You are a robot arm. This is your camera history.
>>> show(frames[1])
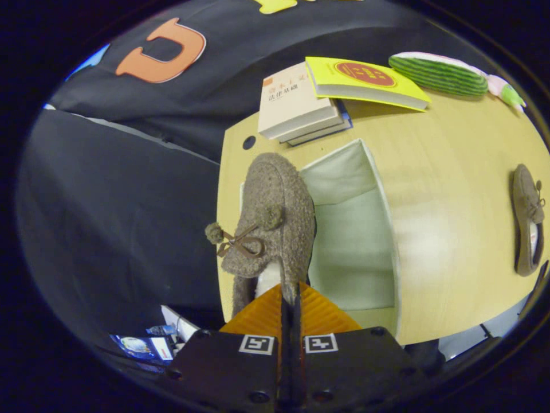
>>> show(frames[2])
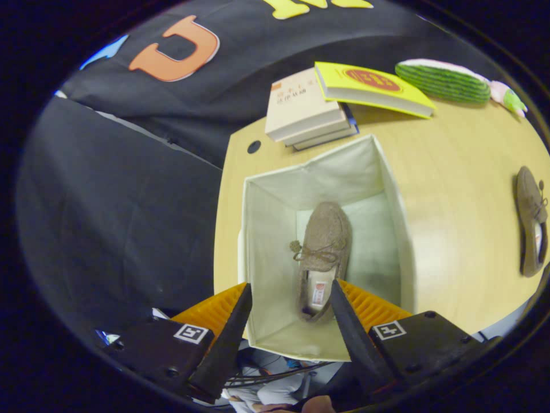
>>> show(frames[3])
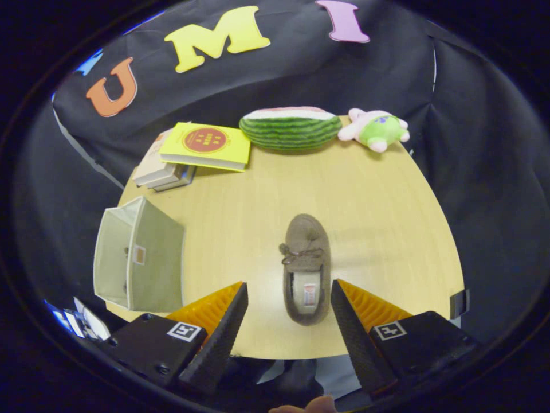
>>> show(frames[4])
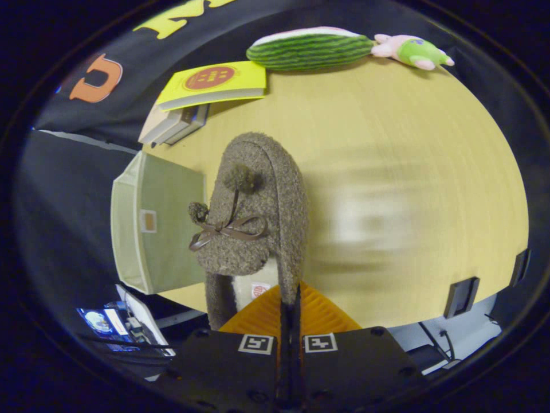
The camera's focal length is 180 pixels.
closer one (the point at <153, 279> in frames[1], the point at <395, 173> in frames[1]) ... The point at <395, 173> in frames[1]
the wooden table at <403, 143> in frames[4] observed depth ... 8 inches
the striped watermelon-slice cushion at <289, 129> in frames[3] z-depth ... 17 inches
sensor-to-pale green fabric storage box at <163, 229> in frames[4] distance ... 11 inches
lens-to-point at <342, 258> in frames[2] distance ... 11 inches
